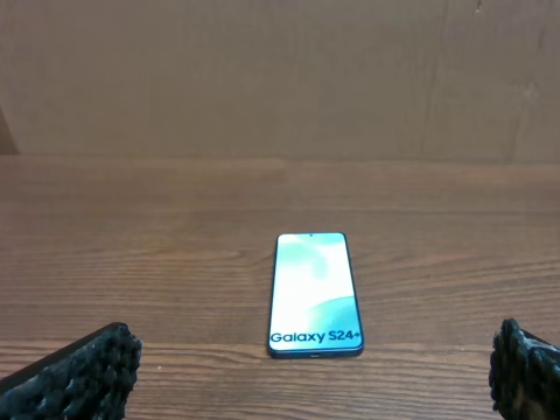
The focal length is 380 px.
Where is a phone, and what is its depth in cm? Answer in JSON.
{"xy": [314, 320], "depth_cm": 30.9}
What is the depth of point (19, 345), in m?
0.293
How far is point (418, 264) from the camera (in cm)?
38.4
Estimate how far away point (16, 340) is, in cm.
29.8
